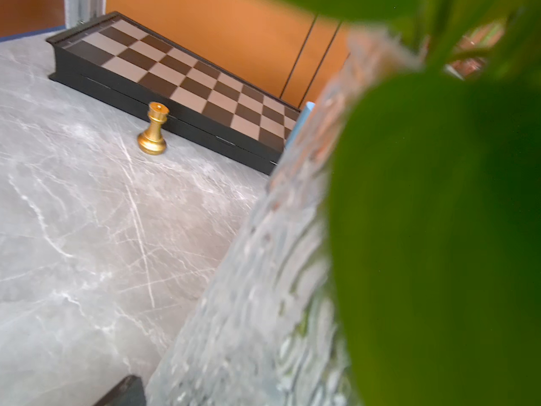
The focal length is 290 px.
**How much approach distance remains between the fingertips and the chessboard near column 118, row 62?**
0.298 meters

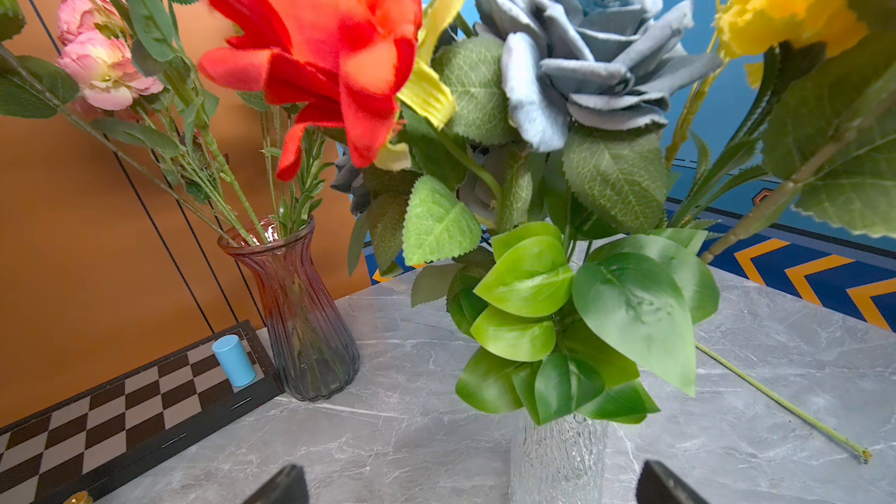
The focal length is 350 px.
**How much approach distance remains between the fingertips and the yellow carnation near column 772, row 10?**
0.090 meters

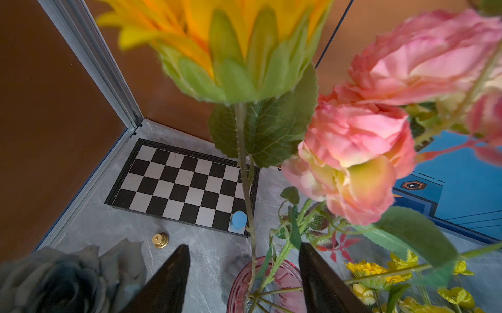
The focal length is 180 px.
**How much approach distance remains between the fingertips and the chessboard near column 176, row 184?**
0.271 meters

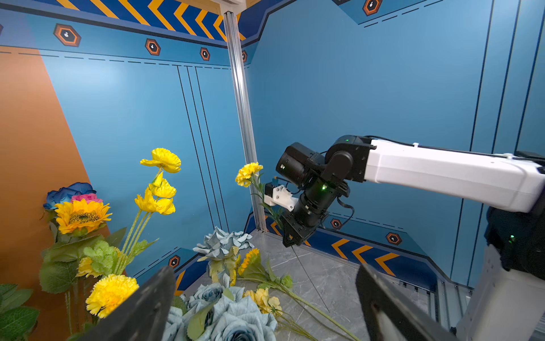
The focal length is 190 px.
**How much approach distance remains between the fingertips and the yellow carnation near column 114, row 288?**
0.126 meters

